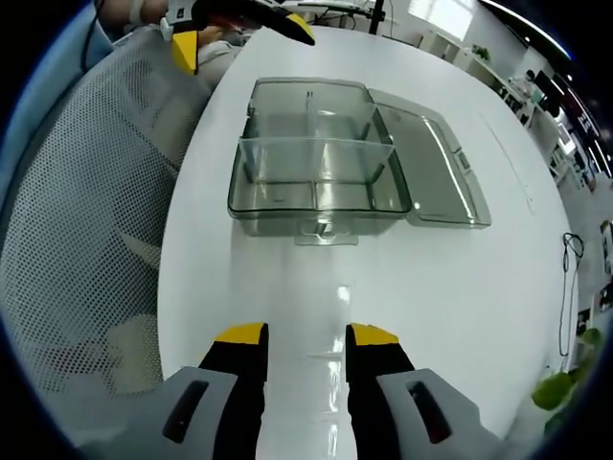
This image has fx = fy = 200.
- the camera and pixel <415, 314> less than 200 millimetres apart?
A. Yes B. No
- A
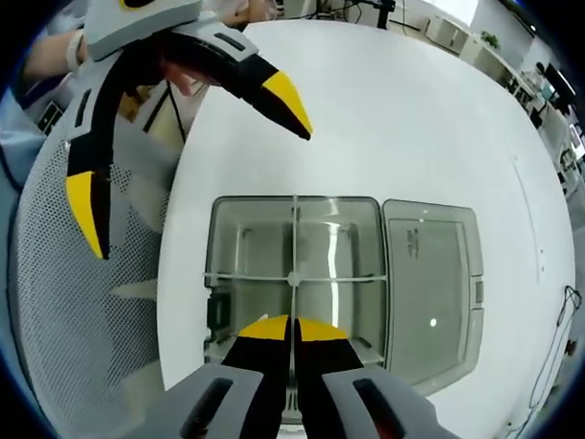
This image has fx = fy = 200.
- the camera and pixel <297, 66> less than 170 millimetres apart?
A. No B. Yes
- A
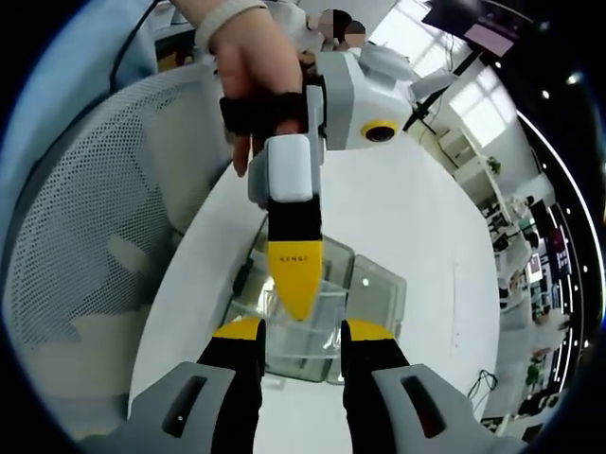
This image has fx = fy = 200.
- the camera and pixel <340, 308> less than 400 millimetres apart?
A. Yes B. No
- A
